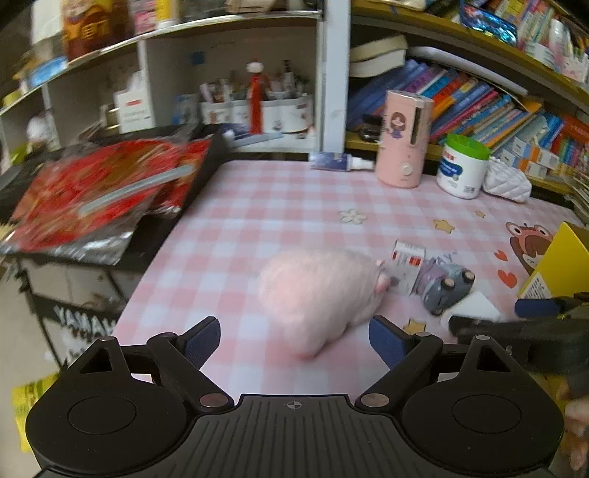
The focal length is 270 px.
The spot at x=282, y=84 lies at roughly 61.1 cm from the camera.
Depth comparison of the spot at x=527, y=214 and the spot at x=233, y=238: the farther is the spot at x=527, y=214.
The range from the camera to the spot at x=272, y=350 is 22.9 cm.
Along the camera's viewing axis, the spot at x=398, y=95 is 36.4 cm out.
Checking the spot at x=504, y=189 against the spot at x=74, y=311, the one with less depth is the spot at x=504, y=189.
